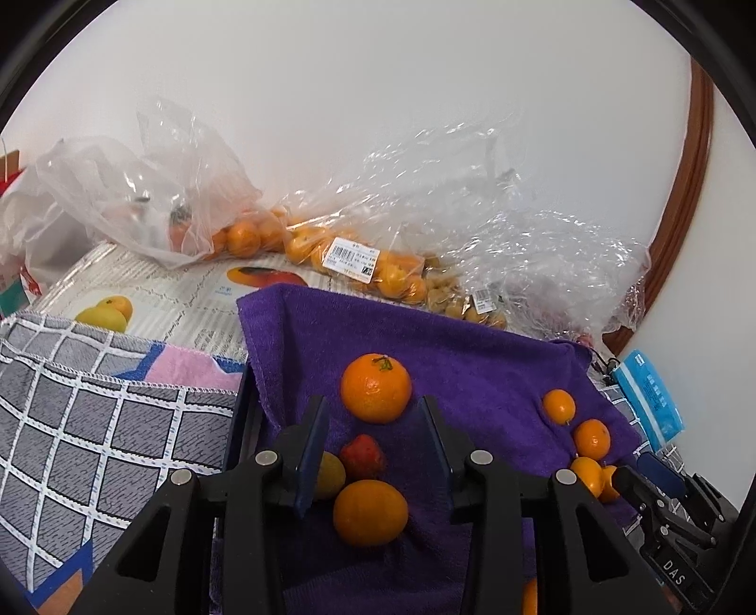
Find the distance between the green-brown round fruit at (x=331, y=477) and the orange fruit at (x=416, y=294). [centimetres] 23.3
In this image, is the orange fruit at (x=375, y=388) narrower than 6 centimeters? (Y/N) Y
